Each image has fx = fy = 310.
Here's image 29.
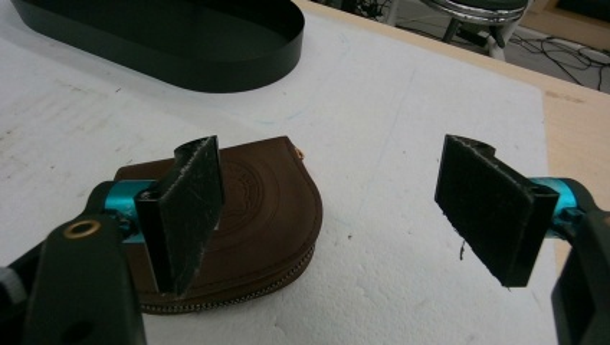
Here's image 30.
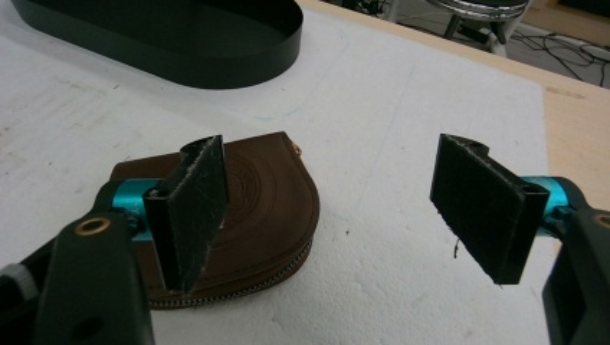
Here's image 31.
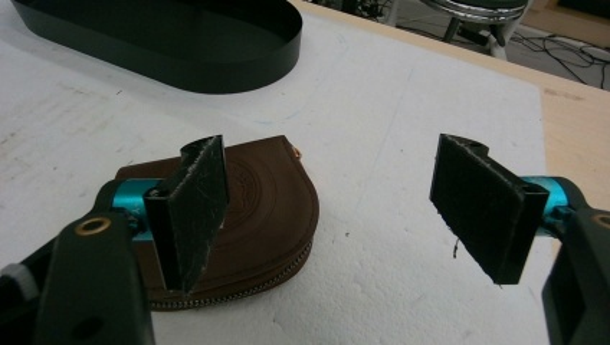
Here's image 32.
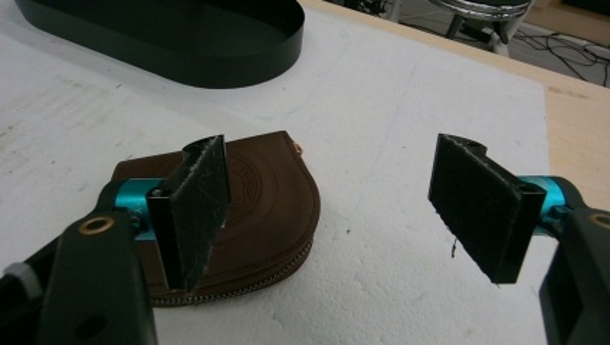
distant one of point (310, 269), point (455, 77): Point (455, 77).
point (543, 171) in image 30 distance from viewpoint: 23.1 centimeters.
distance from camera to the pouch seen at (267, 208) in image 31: 15.6 centimeters.
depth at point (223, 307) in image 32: 15.1 centimeters.
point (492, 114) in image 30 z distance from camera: 27.3 centimeters.
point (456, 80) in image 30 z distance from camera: 30.3 centimeters.
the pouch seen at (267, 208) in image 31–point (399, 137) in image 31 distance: 13.9 centimeters.
